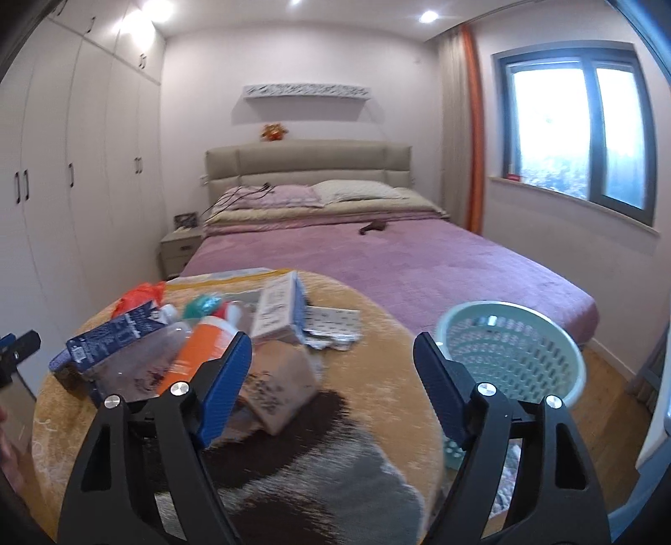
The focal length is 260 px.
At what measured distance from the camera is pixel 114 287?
3.864 ft

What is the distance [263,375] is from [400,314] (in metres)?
0.56

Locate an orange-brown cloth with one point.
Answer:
(377, 335)

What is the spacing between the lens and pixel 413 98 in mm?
2200

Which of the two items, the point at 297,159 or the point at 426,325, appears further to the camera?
the point at 297,159

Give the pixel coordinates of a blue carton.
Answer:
(113,335)

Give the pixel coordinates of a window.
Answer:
(575, 130)

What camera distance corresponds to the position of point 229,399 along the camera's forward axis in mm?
83

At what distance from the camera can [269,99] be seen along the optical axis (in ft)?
6.31

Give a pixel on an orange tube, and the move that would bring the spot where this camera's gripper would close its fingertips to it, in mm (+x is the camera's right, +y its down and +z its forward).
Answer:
[202,347], offset (-127, 34, 85)

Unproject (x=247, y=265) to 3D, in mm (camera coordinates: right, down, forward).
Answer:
(-381, -34, 1070)

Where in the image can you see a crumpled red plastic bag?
(139, 295)

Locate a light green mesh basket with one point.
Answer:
(512, 353)

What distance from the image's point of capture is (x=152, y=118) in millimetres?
1555

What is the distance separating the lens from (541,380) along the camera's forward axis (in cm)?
31.7

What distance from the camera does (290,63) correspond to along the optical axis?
1810 millimetres

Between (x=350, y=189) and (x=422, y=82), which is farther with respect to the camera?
(x=422, y=82)

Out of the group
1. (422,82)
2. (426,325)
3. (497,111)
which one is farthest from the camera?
(422,82)

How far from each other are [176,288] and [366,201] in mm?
1533

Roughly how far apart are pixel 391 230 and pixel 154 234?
1.93m

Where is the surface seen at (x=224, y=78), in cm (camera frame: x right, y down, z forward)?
(-103.5, -180.7, 172.2)

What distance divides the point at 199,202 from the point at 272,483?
2.46m

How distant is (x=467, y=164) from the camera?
2037 millimetres
